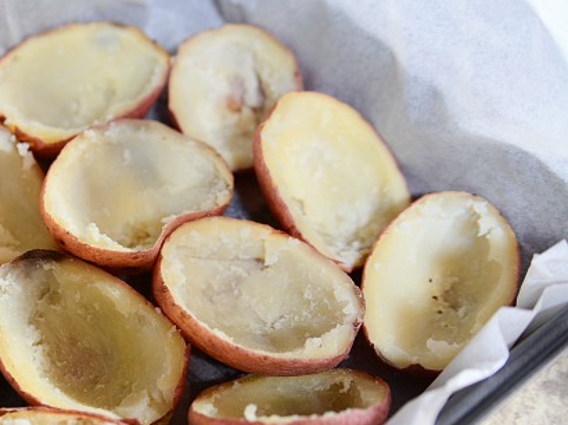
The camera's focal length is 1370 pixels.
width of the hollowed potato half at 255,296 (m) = 0.054
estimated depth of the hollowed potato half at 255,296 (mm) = 529
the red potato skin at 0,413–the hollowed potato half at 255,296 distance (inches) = 4.4
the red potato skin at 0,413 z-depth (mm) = 479
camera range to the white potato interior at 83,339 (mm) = 525
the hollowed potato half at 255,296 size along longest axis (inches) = 3.1
